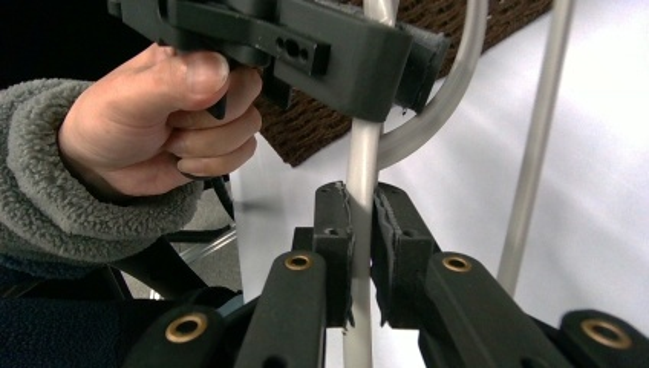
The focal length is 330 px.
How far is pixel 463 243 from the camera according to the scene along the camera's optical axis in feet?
0.686

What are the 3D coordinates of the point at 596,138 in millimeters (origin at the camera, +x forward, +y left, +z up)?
(207, -171, 28)

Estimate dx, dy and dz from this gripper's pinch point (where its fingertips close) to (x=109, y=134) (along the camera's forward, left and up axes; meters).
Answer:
(0.042, 0.109, 0.030)

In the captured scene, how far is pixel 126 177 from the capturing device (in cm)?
18.7

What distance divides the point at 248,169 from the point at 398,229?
1.071 ft

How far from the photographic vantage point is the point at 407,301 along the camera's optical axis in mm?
72

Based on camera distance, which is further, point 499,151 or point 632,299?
point 499,151

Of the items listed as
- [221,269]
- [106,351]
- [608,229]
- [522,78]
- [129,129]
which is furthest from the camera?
[221,269]

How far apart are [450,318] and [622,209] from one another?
0.185 metres

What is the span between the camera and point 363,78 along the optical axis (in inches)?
3.12

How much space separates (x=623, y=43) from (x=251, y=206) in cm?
33.1

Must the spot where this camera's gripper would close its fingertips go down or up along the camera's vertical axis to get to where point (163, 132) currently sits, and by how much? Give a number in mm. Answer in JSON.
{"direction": "up", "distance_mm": 32}

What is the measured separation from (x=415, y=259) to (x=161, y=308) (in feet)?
1.451

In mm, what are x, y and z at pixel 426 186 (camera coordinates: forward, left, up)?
(250, -77, -2)

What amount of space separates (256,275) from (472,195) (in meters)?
0.180

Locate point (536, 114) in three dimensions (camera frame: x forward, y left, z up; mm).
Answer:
(237, -152, 50)

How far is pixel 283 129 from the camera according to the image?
313mm

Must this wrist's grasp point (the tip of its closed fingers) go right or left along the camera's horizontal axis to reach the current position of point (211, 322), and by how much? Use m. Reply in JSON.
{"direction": "left", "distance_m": 0.027}

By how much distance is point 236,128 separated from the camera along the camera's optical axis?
177mm

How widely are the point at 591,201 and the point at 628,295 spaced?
0.053 m

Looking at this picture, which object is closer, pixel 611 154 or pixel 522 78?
pixel 611 154

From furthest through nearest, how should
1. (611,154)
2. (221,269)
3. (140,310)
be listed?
(221,269) → (140,310) → (611,154)

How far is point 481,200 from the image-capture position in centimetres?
22.1

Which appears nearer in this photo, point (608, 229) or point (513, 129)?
point (608, 229)

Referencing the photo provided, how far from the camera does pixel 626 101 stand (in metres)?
0.212

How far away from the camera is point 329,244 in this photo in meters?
0.072

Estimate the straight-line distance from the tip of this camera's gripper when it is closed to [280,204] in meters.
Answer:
0.213
